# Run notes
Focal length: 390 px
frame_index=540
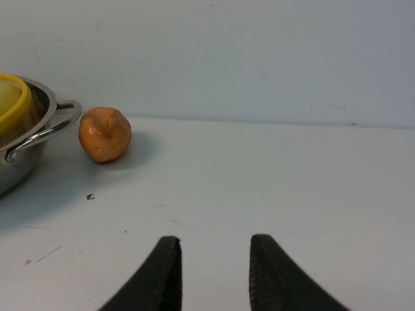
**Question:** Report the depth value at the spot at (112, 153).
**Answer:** 0.464 meters

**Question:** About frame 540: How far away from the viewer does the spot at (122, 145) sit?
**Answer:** 0.472 meters

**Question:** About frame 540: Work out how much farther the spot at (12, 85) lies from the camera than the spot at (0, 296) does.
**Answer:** 0.171 meters

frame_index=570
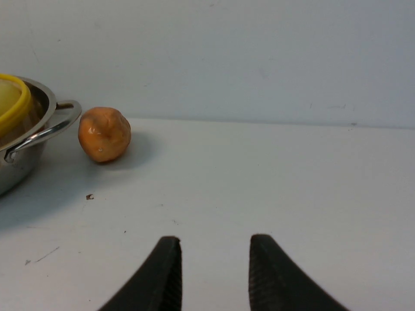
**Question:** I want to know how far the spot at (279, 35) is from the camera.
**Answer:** 0.518 meters

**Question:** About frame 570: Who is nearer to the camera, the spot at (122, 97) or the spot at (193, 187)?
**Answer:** The spot at (193, 187)

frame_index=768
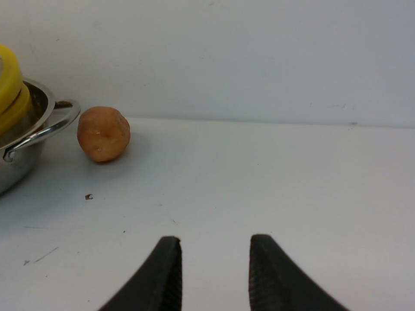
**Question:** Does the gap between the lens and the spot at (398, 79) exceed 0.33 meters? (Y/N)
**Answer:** Y

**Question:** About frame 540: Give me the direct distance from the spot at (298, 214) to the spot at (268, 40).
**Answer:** 0.247 meters

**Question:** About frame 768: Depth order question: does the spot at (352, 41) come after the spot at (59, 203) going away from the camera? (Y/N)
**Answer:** Y

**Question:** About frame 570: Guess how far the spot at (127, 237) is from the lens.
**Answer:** 0.369 meters

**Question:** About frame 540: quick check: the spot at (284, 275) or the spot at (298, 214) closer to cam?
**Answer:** The spot at (284, 275)

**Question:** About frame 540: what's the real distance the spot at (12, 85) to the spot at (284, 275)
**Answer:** 0.481 meters

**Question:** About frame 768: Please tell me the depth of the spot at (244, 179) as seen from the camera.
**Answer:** 0.452 meters

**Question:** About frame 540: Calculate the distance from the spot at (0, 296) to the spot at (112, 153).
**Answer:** 0.199 meters

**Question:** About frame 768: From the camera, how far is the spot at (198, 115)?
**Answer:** 0.591 meters

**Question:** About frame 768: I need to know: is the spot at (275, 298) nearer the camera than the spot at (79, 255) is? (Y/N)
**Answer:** Y

